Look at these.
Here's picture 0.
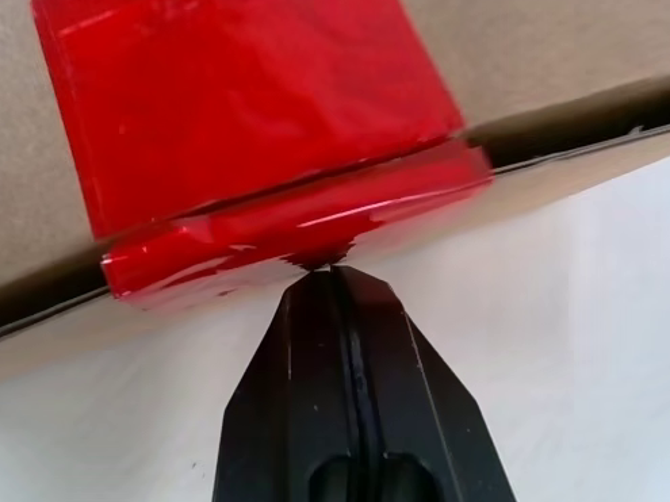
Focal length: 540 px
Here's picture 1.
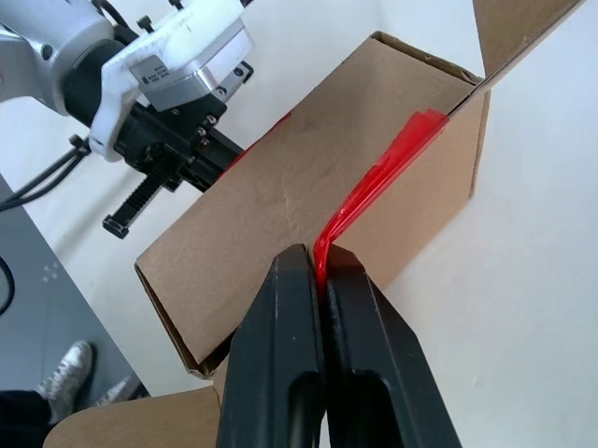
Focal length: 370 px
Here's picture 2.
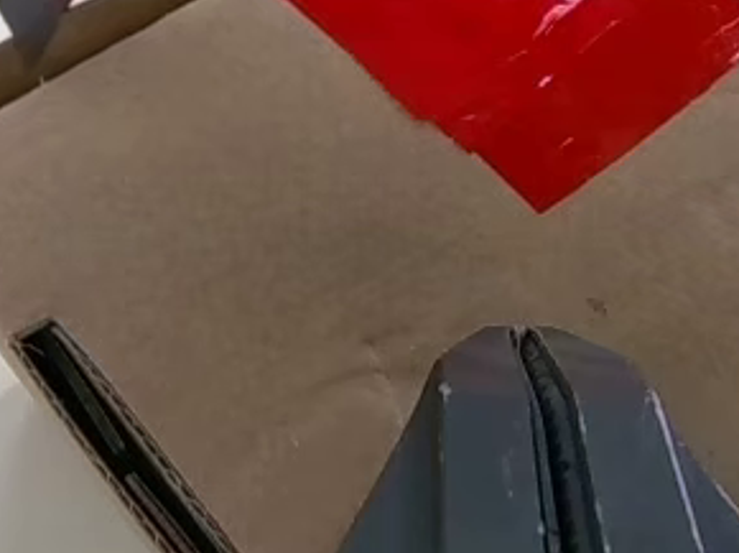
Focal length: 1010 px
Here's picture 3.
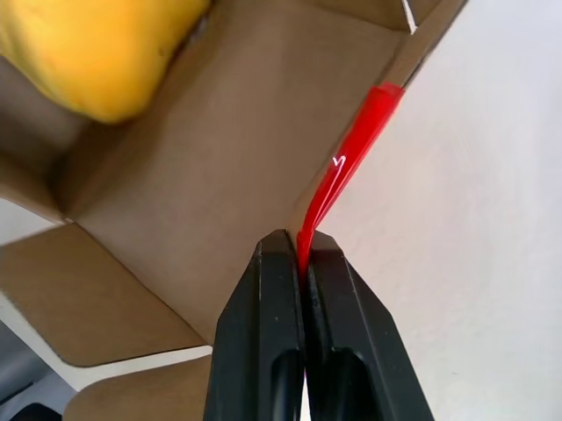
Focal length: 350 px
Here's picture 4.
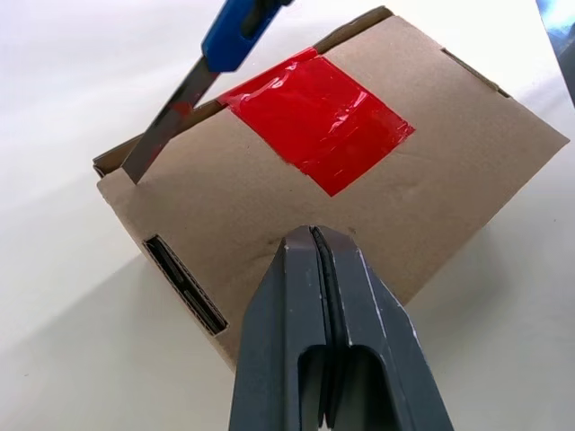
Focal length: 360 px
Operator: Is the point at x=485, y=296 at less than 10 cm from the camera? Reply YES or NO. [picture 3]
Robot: NO
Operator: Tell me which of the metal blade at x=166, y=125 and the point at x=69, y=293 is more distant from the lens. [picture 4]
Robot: the point at x=69, y=293
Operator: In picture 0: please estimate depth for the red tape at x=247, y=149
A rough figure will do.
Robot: 6 cm
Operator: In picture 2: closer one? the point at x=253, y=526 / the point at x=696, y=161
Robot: the point at x=253, y=526
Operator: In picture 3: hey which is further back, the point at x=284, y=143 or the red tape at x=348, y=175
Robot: the point at x=284, y=143
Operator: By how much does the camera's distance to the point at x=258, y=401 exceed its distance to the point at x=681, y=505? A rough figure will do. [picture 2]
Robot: 4 cm
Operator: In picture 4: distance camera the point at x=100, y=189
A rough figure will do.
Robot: 12 cm
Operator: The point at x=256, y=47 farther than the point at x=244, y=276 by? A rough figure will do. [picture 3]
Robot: 9 cm
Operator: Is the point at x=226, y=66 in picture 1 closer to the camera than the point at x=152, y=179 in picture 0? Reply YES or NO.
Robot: NO
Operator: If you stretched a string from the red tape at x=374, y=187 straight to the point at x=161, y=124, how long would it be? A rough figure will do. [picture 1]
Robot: 13 cm
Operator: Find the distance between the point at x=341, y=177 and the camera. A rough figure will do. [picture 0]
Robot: 6 cm
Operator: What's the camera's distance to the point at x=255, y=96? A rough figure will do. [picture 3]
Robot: 16 cm
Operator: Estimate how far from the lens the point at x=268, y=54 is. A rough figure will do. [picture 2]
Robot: 13 cm
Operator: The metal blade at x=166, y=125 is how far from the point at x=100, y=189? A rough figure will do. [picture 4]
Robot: 3 cm
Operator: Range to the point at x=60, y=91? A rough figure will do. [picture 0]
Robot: 6 cm
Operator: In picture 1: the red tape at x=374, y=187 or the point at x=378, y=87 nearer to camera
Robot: the red tape at x=374, y=187
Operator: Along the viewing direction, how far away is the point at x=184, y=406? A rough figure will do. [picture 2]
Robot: 10 cm
